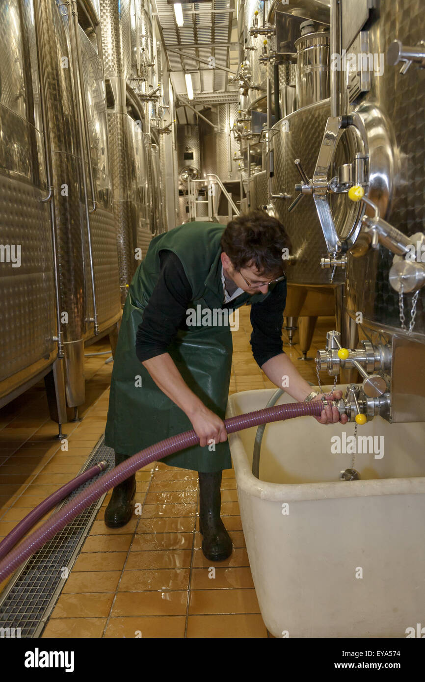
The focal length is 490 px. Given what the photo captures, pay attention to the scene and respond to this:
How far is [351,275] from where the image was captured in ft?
4.34

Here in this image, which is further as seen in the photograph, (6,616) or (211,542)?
(211,542)

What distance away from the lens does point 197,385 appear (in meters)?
1.51

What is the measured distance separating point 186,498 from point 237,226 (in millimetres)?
1128

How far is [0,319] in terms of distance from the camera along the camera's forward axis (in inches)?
69.1

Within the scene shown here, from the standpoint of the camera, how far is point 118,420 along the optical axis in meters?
1.64

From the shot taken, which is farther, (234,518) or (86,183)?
(86,183)

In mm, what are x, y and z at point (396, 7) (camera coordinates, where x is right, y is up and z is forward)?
(356, 646, 947)

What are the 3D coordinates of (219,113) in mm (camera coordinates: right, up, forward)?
(179, 5720, 12289)

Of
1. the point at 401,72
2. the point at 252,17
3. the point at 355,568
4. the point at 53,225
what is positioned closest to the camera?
the point at 401,72

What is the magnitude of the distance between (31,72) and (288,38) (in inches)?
69.4

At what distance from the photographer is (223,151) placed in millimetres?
12266

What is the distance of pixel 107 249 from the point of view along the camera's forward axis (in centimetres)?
337

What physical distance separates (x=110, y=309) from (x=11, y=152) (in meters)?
1.61

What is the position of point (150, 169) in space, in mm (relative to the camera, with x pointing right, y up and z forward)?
(-747, 2080, 5926)

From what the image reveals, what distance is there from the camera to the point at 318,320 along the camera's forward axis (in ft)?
19.6

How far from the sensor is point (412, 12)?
2.88 feet

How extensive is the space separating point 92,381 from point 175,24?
307 inches

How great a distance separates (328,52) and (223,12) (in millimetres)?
6485

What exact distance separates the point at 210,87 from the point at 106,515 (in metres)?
13.0

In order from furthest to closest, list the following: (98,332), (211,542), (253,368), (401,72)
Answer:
(253,368) > (98,332) > (211,542) > (401,72)

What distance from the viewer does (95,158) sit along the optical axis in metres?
3.16

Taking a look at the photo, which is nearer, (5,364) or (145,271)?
(145,271)
